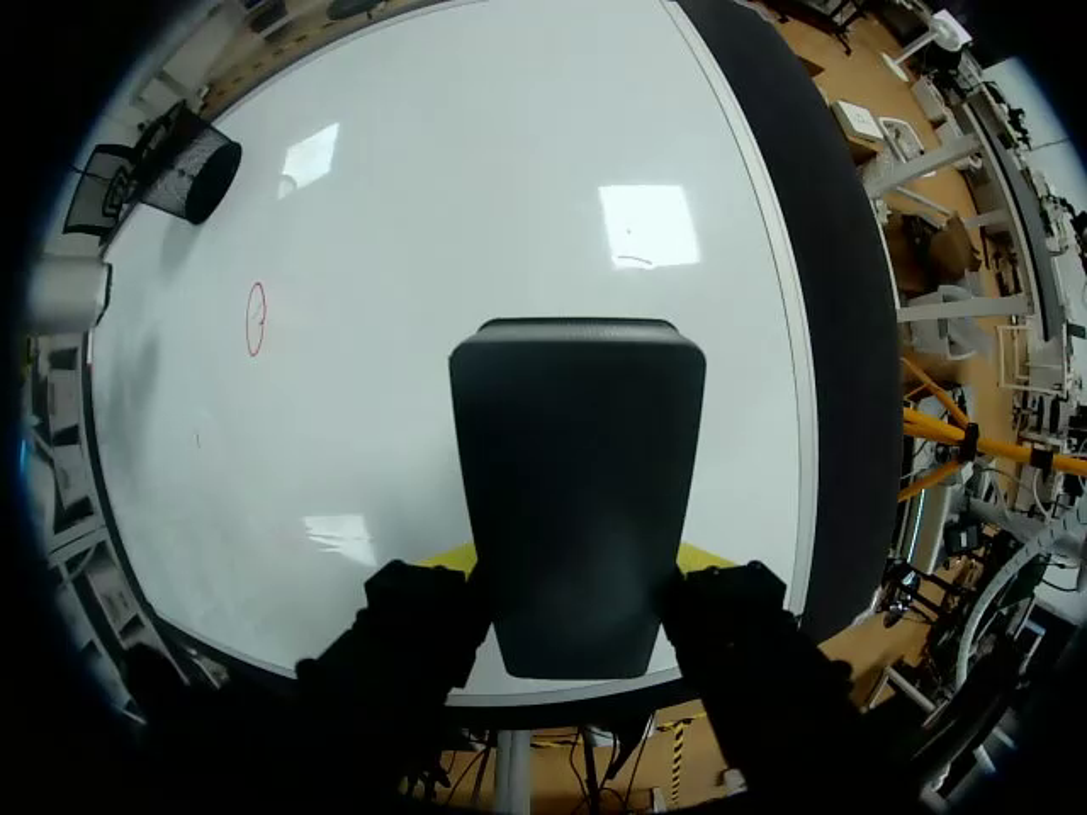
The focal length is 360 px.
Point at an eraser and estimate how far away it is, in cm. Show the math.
Position in the image: (578, 493)
Opposite edges: (466, 499), (687, 499)
Apparent size = 687 - 466 = 221 px
Actual size ≈ 4.9 cm
Depth = focal length * actual size / apparent size = 360 * 4.9 / 221 = 8.0 cm
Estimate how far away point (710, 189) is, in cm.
17.2
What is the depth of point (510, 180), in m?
0.17
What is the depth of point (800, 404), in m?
0.19
